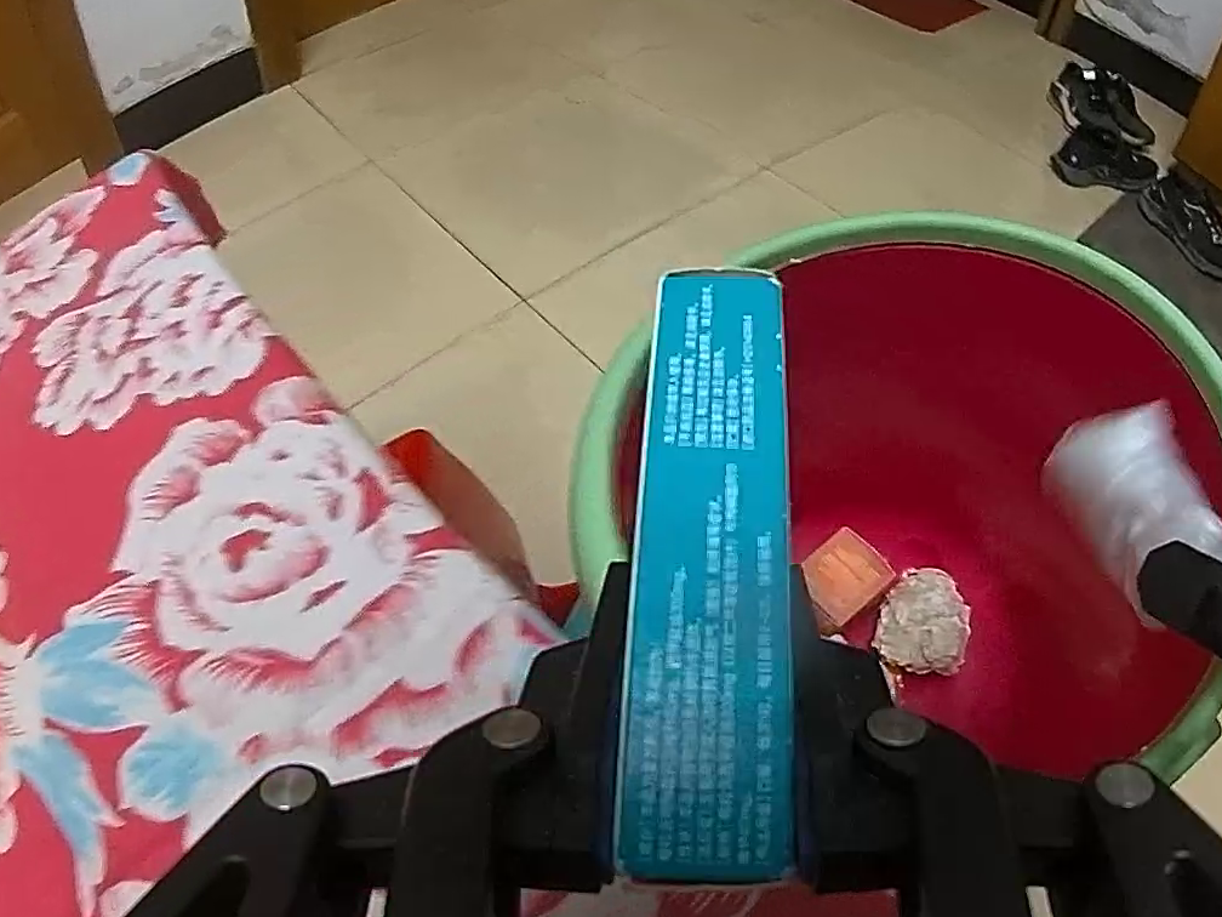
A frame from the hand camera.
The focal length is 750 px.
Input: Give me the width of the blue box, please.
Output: 1.9 cm
